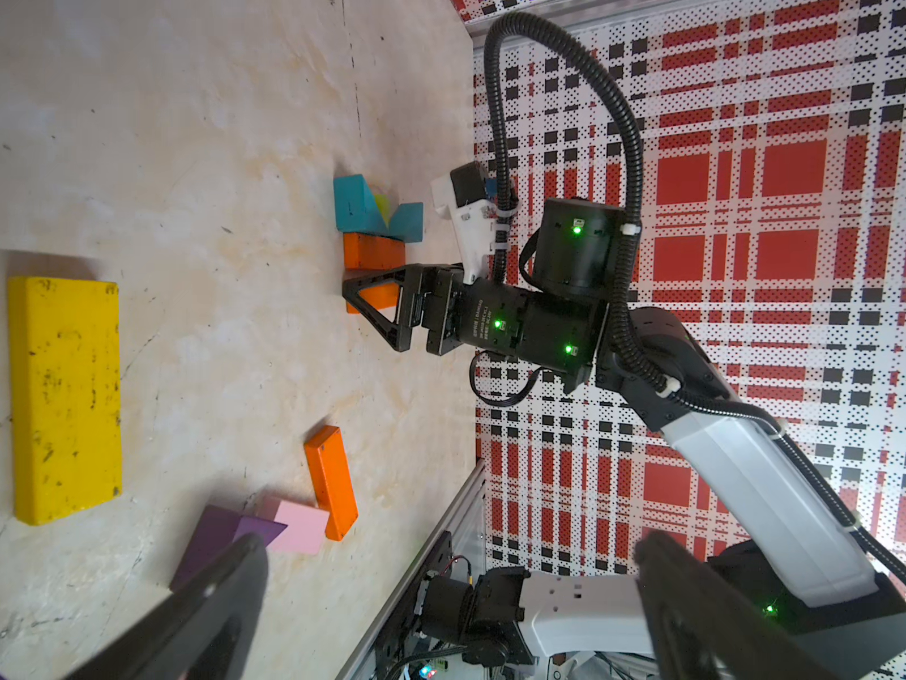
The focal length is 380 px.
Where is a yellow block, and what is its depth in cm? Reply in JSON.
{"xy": [66, 400], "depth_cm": 15.0}
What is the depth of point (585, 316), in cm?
28.7
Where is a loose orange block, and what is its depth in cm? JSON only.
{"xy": [330, 482], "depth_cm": 30.4}
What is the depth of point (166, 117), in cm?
19.3
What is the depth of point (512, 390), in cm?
72.1
